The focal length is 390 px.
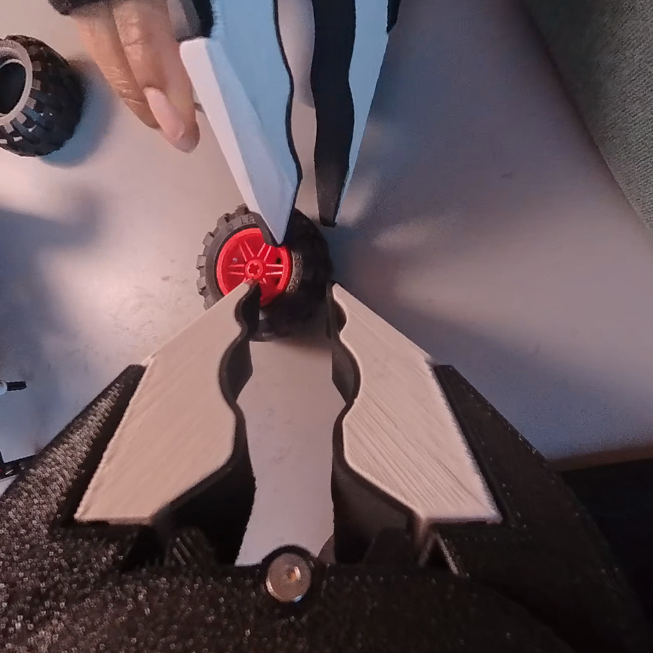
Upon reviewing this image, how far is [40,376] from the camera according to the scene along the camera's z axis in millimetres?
202

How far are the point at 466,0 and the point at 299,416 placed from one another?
180 mm

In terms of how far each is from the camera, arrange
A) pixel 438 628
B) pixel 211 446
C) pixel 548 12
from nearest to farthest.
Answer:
1. pixel 438 628
2. pixel 211 446
3. pixel 548 12

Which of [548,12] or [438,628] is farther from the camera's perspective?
[548,12]

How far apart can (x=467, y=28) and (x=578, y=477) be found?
17.1 cm

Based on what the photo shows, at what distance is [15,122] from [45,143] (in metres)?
0.01

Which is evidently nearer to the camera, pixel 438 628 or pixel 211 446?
pixel 438 628

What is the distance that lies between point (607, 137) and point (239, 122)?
0.12 meters

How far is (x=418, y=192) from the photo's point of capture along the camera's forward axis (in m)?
0.16

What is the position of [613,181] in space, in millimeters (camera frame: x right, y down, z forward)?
(100, -51, 146)

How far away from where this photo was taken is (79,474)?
0.217ft

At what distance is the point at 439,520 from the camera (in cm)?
6.4

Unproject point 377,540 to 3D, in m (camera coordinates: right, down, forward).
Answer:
(0.007, 0.033, 0.060)

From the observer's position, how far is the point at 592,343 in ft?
0.48

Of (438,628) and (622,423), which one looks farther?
(622,423)

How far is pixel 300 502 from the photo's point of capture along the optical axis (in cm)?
16.8

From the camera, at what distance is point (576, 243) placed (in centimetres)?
14.8

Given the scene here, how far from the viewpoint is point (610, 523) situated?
4.96 inches

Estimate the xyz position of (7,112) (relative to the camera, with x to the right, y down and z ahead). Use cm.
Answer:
(-16.9, -11.2, 19.5)

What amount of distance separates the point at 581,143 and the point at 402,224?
6.7cm

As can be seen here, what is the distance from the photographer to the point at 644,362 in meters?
0.14

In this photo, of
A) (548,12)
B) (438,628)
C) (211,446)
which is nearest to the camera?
(438,628)

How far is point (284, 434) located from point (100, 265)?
130mm
